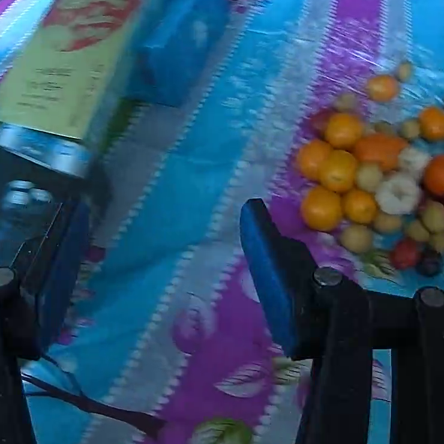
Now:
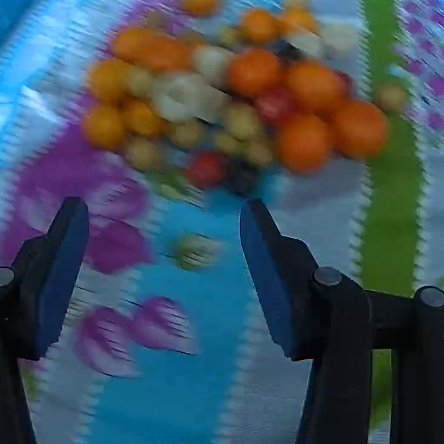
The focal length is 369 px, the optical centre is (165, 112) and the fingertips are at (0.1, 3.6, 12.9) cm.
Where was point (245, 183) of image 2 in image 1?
[434, 267]
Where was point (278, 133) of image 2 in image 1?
out of view
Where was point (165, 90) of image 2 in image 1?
[388, 186]
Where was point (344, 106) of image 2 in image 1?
out of view
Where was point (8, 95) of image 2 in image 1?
[211, 159]
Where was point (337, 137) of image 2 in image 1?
out of view
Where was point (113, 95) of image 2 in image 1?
[345, 186]
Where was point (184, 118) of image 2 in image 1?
[398, 213]
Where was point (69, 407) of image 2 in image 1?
out of view
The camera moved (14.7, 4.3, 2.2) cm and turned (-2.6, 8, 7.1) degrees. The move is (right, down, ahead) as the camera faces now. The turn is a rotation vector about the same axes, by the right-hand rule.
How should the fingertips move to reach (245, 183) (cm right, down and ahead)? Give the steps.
Same point in image 1: (434, 267)
Lens distortion: too large to triangulate
Depth by eye ≈ 23.5 cm
Right of the camera = (x - centre x) * depth / focal length = (245 - 165) * 23.5 / 369 = 5.1 cm
Down from the camera = (y - centre y) * depth / focal length = (183 - 112) * 23.5 / 369 = 4.5 cm
From the fingertips = (right, down, depth) - fingertips = (5.1, 4.5, 23.5) - (0.1, 3.6, 12.9) = (5.0, 0.9, 10.6) cm
Between the fingers? no
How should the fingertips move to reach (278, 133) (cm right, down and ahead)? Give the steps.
Same point in image 1: out of view, so can't triangulate
Depth by eye ≈ 24.0 cm
Right of the camera ≈ 7.6 cm
Down from the camera ≈ 1.4 cm
From the fingertips = (right, down, depth) - fingertips = (7.6, 1.4, 24.0) - (0.1, 3.6, 12.9) = (7.5, -2.2, 11.1) cm
Between the fingers? no
